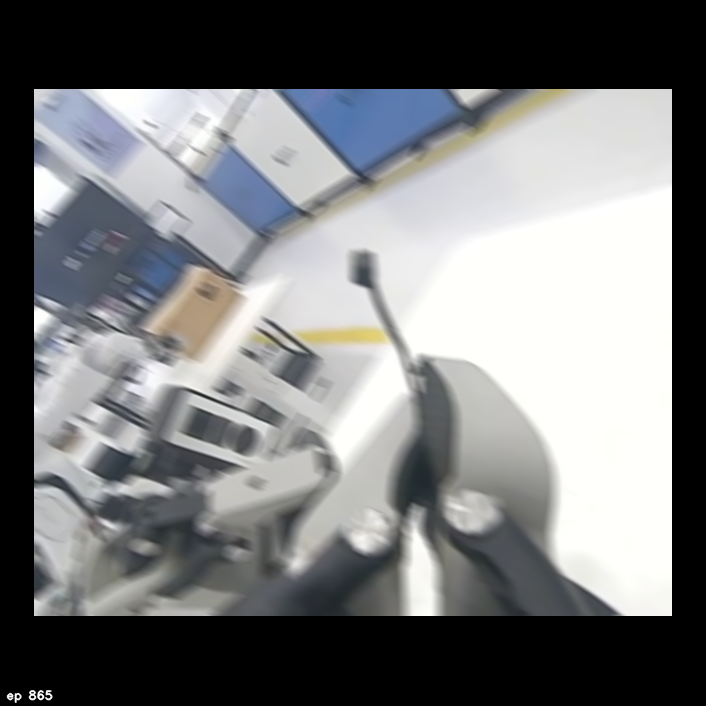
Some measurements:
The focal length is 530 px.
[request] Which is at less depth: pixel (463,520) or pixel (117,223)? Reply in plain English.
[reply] Pixel (463,520) is closer to the camera.
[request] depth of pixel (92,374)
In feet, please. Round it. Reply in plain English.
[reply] Pixel (92,374) sits about 4 feet away.
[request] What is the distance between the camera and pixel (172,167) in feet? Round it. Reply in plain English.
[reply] Close to 17 feet.
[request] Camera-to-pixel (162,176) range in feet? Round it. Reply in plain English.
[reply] Its depth is about 17 feet.
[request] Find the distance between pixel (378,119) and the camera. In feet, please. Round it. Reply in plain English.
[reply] About 11 feet from the camera.
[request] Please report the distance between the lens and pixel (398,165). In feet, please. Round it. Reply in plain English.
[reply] Around 12 feet.
